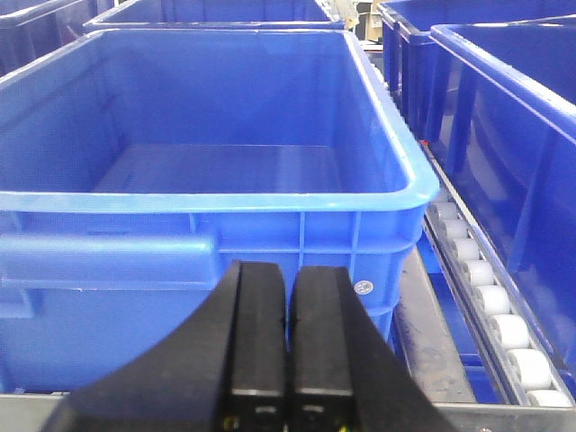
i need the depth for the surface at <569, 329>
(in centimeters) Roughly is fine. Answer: around 31 cm
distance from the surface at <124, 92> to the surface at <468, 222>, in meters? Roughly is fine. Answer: around 0.44 m
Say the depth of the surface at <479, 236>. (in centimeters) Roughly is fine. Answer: around 45 cm
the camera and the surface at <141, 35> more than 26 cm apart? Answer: yes
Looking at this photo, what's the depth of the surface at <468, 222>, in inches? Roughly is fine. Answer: around 19 in
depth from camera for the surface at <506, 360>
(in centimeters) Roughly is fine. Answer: around 33 cm
